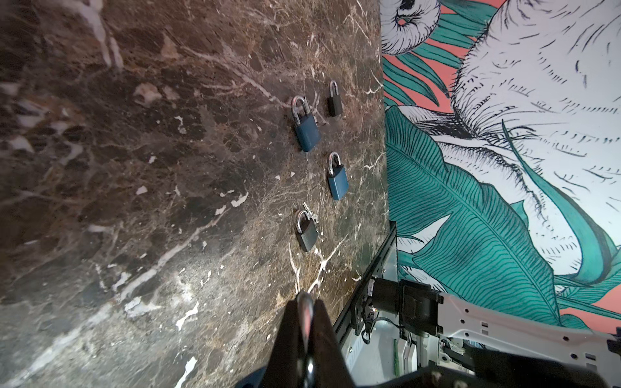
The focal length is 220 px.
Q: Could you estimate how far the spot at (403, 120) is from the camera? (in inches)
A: 26.6 inches
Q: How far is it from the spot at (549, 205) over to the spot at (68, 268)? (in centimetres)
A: 83.7 centimetres
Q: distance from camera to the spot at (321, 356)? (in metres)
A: 0.064 metres
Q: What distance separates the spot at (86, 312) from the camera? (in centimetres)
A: 12.0 centimetres
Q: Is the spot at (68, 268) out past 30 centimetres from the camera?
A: nope
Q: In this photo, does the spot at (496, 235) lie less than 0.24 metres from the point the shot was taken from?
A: nope
